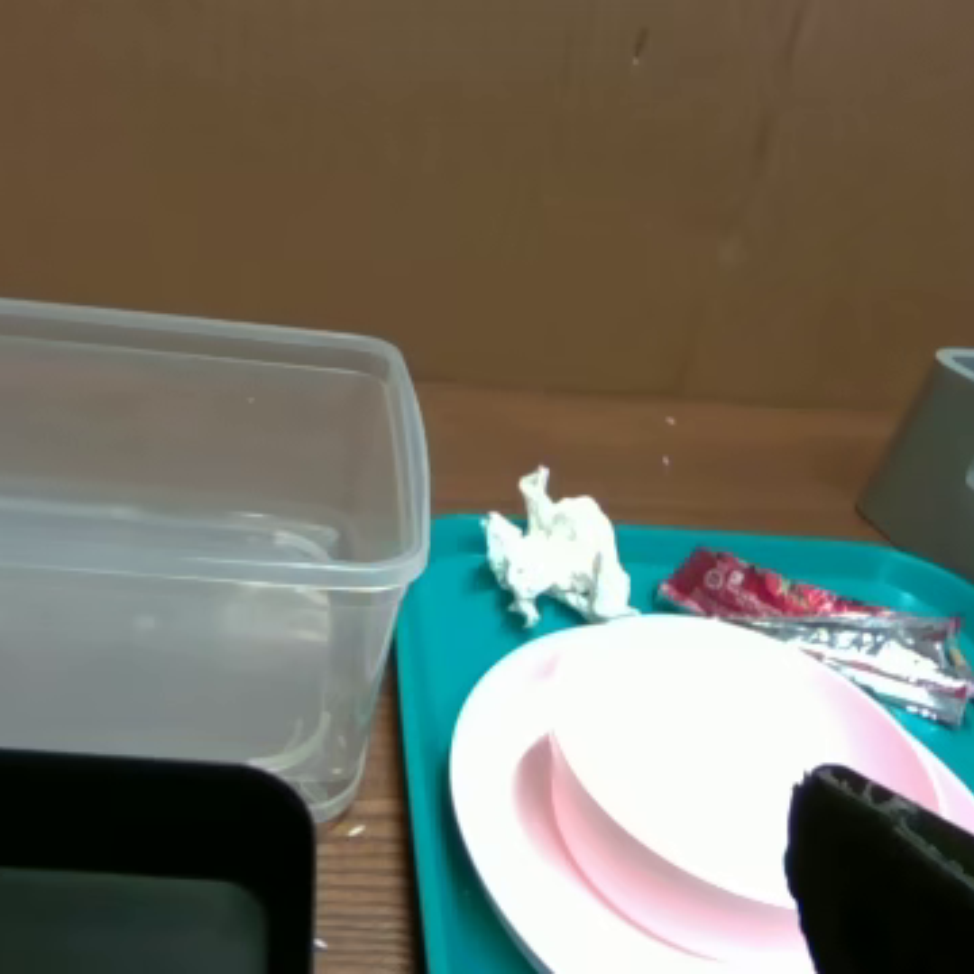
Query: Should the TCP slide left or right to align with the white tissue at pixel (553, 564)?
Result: Right.
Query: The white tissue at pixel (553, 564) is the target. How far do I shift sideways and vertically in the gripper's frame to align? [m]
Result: Right 0.08 m; down 0.13 m.
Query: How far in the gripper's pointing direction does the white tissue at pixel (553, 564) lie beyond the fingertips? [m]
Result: 0.27 m.
